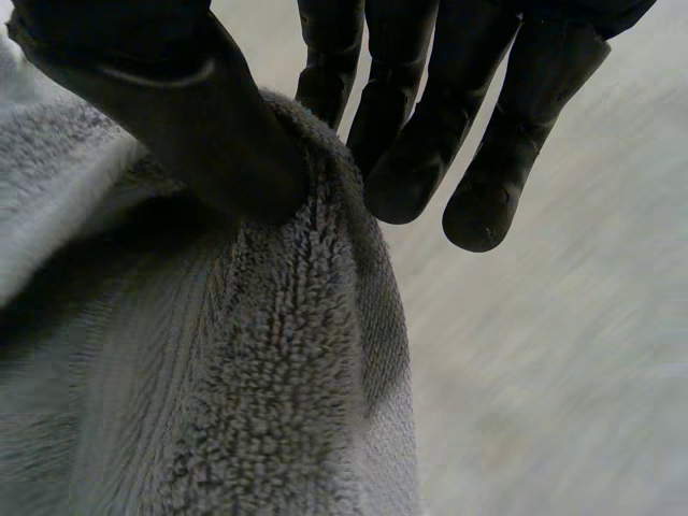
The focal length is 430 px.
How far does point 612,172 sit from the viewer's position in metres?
0.472

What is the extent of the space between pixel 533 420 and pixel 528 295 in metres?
0.150

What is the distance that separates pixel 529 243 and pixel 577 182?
0.087 m

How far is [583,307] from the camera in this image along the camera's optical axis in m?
0.483

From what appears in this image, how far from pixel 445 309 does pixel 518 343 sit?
0.094m

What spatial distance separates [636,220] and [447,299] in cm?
22.5

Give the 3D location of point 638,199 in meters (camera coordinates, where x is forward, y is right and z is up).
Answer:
(0.465, 0.330, 0.061)

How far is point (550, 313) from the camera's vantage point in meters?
0.494

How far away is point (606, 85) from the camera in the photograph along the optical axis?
47.3 cm

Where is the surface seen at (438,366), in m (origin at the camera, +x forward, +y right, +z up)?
(0.534, 0.123, -0.141)

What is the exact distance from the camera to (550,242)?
49.3 centimetres

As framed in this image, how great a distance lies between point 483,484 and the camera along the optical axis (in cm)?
51.7

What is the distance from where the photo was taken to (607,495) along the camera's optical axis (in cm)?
47.5

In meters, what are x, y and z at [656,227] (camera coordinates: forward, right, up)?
(0.460, 0.347, 0.030)

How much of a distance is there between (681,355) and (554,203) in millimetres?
210

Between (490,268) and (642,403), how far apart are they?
0.717 ft

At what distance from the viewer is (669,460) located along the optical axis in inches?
18.01

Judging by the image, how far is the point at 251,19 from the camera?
2.024 feet
